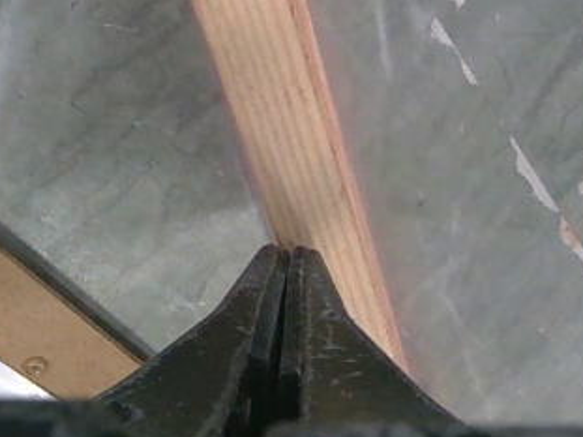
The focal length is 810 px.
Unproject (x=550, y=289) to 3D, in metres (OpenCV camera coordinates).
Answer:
(0.064, 0.017, 0.199)

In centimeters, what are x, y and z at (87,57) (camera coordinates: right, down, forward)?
(-3.6, -2.9, 14.4)

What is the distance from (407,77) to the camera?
0.162 metres

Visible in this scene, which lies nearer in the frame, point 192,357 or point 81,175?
point 192,357

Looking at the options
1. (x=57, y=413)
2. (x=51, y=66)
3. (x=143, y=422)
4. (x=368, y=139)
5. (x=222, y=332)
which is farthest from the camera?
(x=368, y=139)

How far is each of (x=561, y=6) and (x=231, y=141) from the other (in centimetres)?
7.3

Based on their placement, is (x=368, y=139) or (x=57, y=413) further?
(x=368, y=139)

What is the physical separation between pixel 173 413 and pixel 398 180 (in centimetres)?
10.5

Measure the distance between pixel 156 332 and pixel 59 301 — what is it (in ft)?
0.078

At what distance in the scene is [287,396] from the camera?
8.4 centimetres

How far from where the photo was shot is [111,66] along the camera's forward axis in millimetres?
146

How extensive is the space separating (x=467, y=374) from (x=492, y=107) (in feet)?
0.235

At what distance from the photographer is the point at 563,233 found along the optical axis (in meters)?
0.192

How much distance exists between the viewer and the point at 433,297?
7.51 inches

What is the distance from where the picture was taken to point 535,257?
0.632 feet

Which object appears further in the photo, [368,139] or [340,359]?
[368,139]

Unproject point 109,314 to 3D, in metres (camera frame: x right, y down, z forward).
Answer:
(-0.037, 0.020, 0.171)

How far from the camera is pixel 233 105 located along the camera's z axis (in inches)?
5.32

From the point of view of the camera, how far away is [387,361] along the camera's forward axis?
9.3 centimetres

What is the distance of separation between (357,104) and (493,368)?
85 millimetres

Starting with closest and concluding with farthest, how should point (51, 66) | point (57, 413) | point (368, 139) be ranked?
1. point (57, 413)
2. point (51, 66)
3. point (368, 139)

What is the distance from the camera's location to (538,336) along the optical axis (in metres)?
0.205

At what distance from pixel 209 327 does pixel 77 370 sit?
0.076 metres
